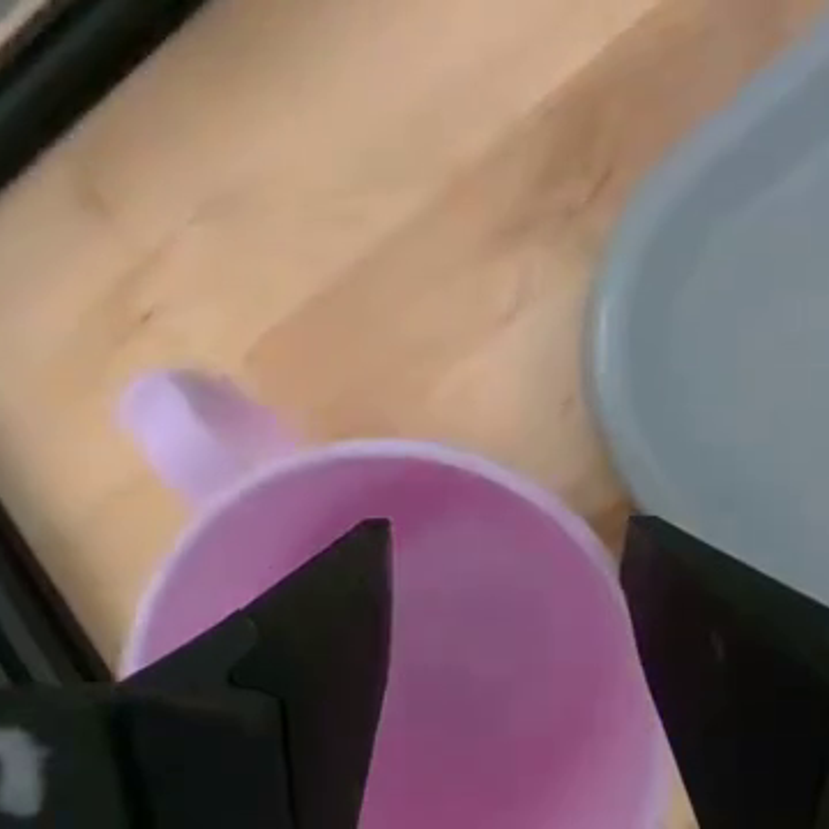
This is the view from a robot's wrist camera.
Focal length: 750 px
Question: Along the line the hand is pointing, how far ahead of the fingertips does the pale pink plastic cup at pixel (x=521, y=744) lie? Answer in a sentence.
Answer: In the pointing direction, the distance still to close between the jaws and the pale pink plastic cup at pixel (x=521, y=744) is 2 inches.

